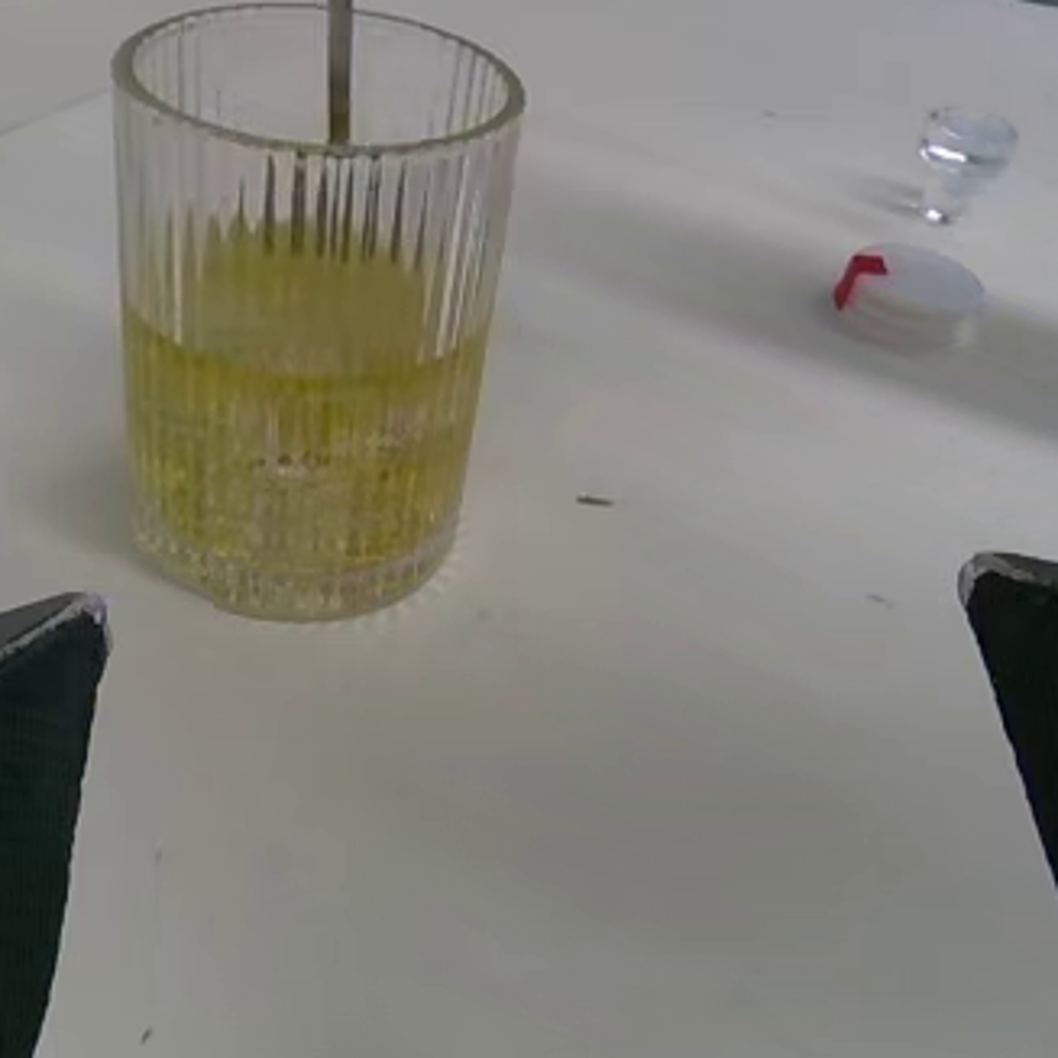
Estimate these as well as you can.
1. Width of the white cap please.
About 1.6 inches across.
